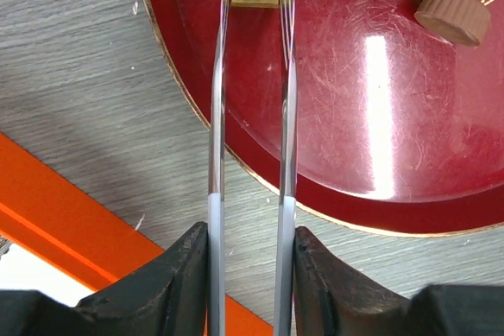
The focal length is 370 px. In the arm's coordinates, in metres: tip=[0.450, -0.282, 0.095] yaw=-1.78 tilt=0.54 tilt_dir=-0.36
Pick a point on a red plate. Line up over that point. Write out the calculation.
Red plate: at (457, 135)
Going straight down, the gripper lands at: (239, 176)
Error right in the image ≈ 0.126 m
Error up in the image ≈ 0.025 m
Image right, in the arm's axes = (cos(yaw), sin(yaw)) = (cos(-1.78), sin(-1.78)) = (-0.208, -0.978)
Image up, in the arm's axes = (-sin(yaw), cos(yaw)) = (0.978, -0.208)
Move = error right * image right + error up * image up = 0.126 * (-0.208, -0.978) + 0.025 * (0.978, -0.208) = (-0.002, -0.128) m
New position = tip + move = (0.450, -0.282) + (-0.002, -0.128) = (0.448, -0.410) m
Distance to move = sqrt((-0.002)^2 + (-0.128)^2) = 0.128 m
Lined up to begin with (within 0.02 m)? 0.128 >= 0.02, so no
